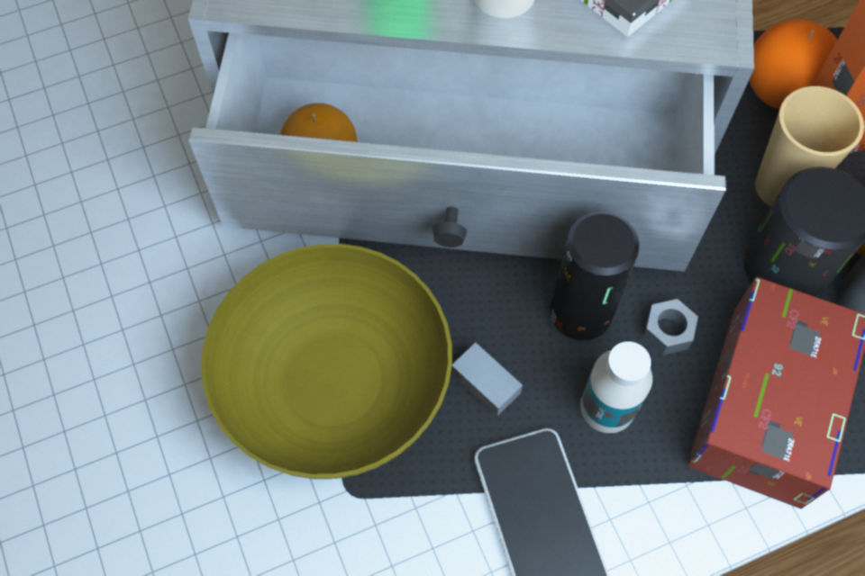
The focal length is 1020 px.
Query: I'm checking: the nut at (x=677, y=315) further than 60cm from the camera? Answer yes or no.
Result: Yes.
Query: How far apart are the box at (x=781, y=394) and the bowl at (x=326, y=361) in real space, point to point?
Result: 36.0cm.
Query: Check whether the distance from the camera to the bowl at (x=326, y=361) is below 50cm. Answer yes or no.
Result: No.
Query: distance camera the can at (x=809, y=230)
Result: 77.4cm.
